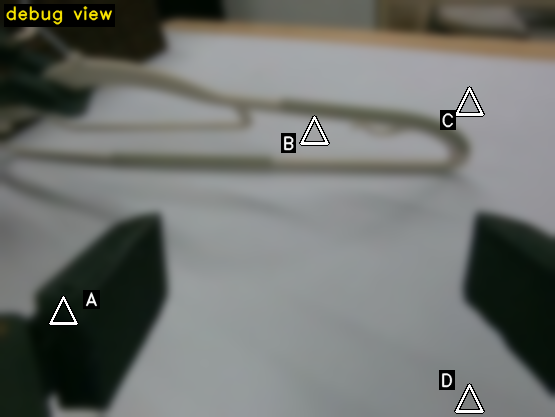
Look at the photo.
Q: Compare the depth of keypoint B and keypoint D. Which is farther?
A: Of keypoint B and keypoint D, the more remote from the camera is keypoint B.
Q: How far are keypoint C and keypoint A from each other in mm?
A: Straight-line distance, keypoint C to keypoint A: 336mm.
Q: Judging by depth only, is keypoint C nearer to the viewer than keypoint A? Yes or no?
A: no
